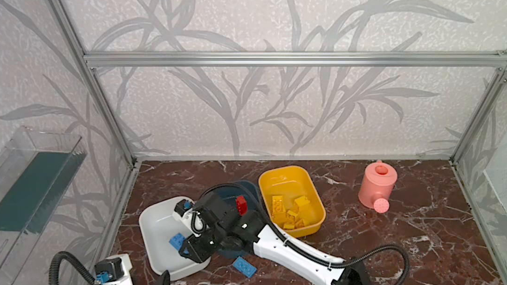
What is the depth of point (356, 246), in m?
1.005
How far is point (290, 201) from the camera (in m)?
1.084
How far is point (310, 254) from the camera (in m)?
0.652
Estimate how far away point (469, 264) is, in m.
0.972
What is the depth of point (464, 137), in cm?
118.4
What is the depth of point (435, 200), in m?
1.119
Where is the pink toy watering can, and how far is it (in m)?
(380, 177), 1.022 m
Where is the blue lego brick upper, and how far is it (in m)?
(246, 267), 0.959 m
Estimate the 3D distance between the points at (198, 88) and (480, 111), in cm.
89.3
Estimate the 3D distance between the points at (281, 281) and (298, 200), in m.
0.269
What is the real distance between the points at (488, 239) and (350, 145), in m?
0.534
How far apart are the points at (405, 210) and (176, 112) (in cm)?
80.5
